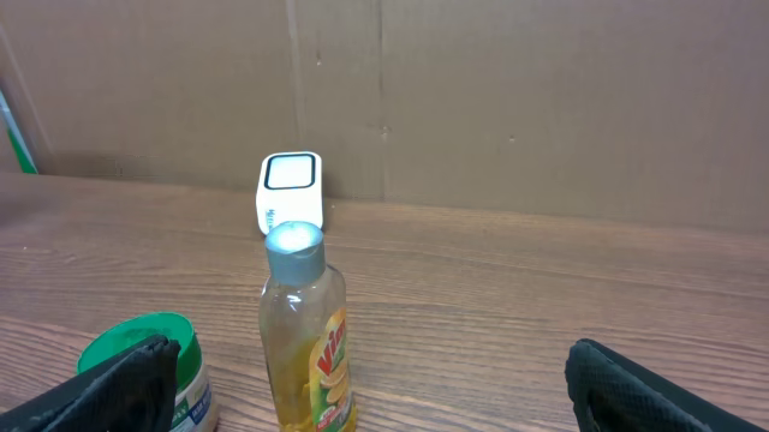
Sideways adjustment for the bottle?
=> 4.3 cm to the left.
Given the gripper's current pointing direction, how far ahead of the fingertips is the bottle?
=> 10.0 cm.
